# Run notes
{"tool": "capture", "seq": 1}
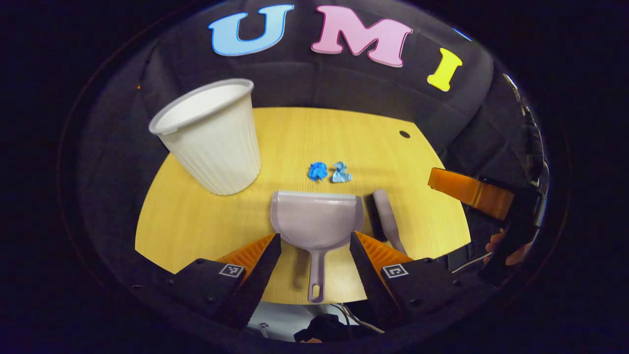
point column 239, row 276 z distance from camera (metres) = 0.061
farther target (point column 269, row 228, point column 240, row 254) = point column 269, row 228
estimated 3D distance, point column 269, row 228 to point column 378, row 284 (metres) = 0.195
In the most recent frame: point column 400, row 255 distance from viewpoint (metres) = 0.087
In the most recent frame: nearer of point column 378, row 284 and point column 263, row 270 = point column 378, row 284
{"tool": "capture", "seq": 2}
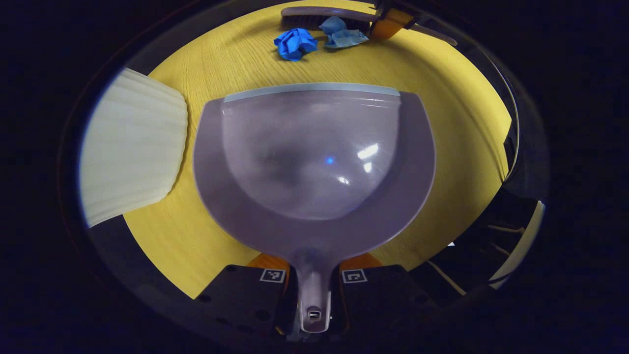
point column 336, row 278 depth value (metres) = 0.077
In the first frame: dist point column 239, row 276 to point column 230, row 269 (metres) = 0.008
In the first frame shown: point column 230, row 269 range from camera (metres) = 0.065
